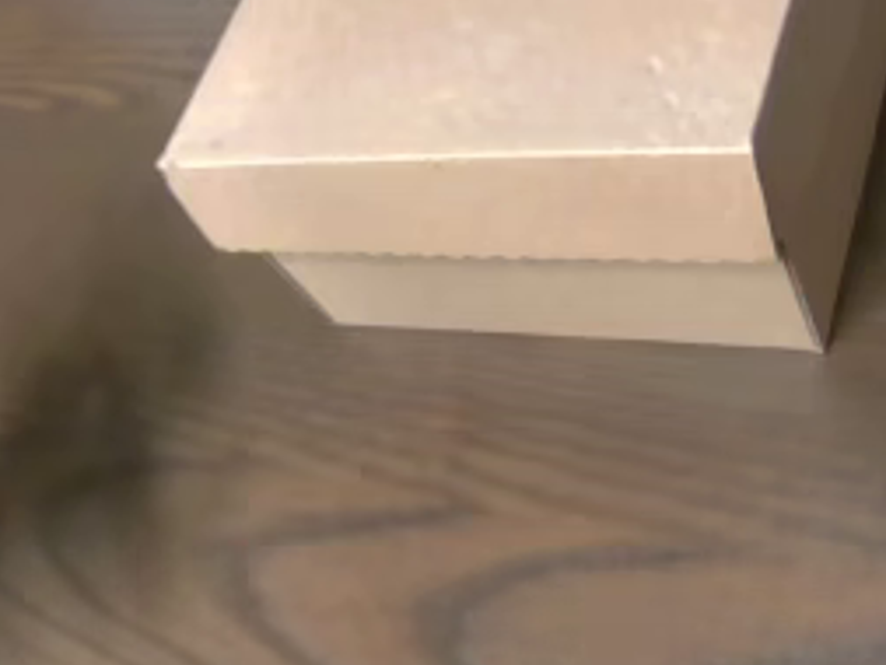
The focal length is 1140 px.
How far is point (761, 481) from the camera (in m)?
0.345
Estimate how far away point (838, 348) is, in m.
0.351
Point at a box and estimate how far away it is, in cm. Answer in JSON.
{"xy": [530, 120], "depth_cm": 30.1}
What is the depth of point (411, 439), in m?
0.411
